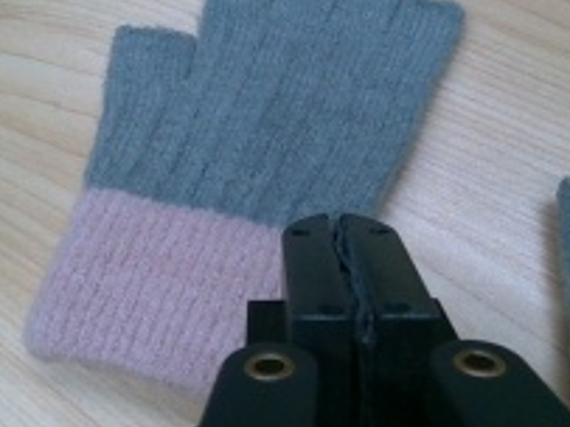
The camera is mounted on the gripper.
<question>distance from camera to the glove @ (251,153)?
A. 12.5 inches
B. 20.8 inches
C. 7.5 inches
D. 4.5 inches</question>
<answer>C</answer>
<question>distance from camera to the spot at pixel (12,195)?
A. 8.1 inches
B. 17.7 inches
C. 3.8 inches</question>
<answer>A</answer>
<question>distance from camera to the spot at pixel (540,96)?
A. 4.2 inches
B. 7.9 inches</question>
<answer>B</answer>
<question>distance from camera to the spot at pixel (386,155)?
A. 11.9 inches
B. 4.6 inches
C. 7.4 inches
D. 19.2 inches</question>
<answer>C</answer>
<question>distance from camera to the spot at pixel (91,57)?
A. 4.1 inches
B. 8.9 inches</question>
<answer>B</answer>
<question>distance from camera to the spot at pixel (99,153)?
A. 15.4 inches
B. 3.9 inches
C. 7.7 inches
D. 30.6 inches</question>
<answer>C</answer>
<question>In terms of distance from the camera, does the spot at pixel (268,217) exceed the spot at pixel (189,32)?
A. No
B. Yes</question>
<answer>A</answer>
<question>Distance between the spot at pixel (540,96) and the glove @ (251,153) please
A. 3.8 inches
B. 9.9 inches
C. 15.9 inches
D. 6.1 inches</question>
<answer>A</answer>
